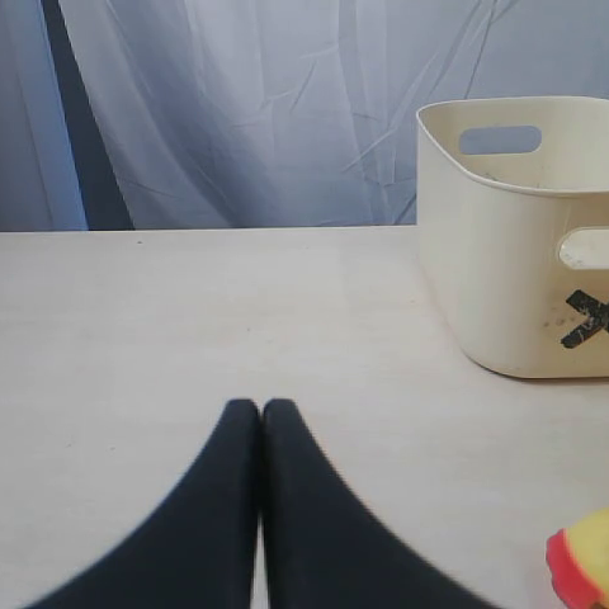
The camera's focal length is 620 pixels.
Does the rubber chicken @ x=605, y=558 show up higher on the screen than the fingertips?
No.
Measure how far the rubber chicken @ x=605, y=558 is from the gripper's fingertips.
24.0 centimetres.
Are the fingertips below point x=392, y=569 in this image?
No.
